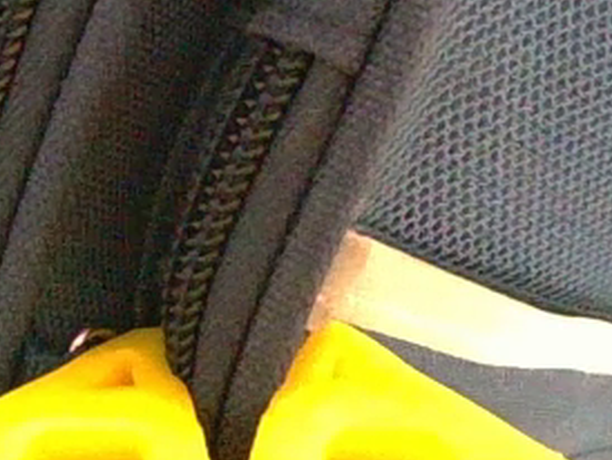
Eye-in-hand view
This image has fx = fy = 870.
Prompt: From this vantage point, how far off is pixel (135, 273)?
A: 9.4 centimetres
B: 4.5 centimetres
Response: A

Prompt: Calculate the distance from pixel (135, 273) to pixel (349, 349).
A: 5.3 centimetres
B: 2.5 centimetres
C: 1.1 centimetres
D: 0.5 centimetres
Response: B

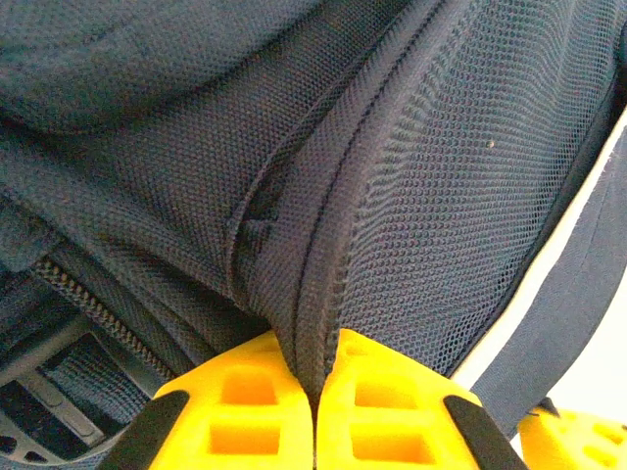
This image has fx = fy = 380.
Prompt: From this vantage point, how far off is pixel (170, 373)?
A: 13.8 centimetres
B: 9.2 centimetres
Response: B

Prompt: Calculate the distance from pixel (118, 154) to pixel (131, 334).
A: 8.0 centimetres
B: 2.1 centimetres
C: 4.1 centimetres
Response: C

